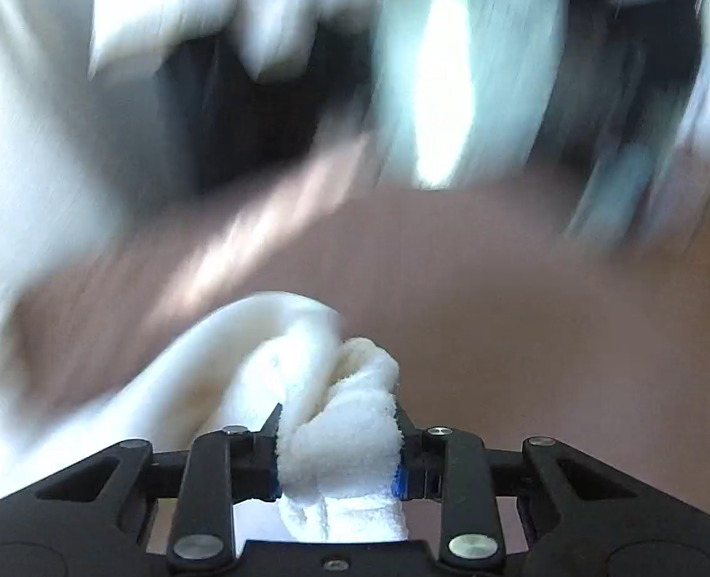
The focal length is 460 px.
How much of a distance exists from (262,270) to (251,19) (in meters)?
0.403

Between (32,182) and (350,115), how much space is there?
1.888ft

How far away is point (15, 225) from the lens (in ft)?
2.095

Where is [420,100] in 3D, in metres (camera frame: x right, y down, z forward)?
(0.115, -0.326, 0.791)

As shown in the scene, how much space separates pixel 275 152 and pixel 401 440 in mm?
841

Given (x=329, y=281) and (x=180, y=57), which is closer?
(x=329, y=281)

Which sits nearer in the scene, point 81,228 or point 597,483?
point 597,483

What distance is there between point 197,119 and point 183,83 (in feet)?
0.228

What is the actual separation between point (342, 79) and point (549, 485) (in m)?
0.872

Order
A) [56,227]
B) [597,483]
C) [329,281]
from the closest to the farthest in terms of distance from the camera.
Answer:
1. [597,483]
2. [329,281]
3. [56,227]

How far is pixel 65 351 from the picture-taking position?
0.439 metres

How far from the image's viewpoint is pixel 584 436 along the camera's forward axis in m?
0.300

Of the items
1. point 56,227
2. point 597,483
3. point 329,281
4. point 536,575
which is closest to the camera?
point 536,575

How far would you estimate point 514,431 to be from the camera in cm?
31.1

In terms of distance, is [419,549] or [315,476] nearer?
[419,549]

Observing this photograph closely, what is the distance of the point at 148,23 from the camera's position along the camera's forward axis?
56.7 cm

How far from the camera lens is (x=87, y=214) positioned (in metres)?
0.710

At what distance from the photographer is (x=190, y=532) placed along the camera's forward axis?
0.195 feet

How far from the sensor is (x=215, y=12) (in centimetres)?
60.3

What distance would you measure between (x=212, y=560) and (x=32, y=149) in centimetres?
78.9

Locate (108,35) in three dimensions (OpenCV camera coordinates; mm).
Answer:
(-350, -374, 566)

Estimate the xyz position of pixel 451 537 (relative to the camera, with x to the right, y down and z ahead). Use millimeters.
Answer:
(14, 35, 60)

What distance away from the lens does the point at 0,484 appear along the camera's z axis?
1.013 feet
